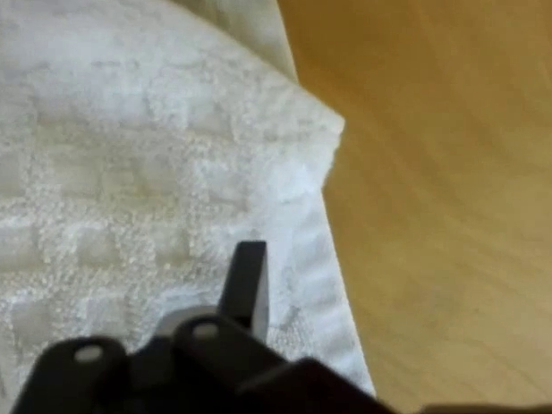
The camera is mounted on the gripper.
Q1. Let me know the depth of the white waffle-textured towel at (42,214). A rough figure will do.
A1. About 17 cm

Q2. Less than 40 cm from the camera: is that where pixel (119,324) is?
A2. Yes

Q3. Camera-to-pixel (202,356) range? A rough figure will do.
A3. About 11 cm

Q4. Would you say pixel (143,171) lies more than 26 cm from where the camera is?
A4. No

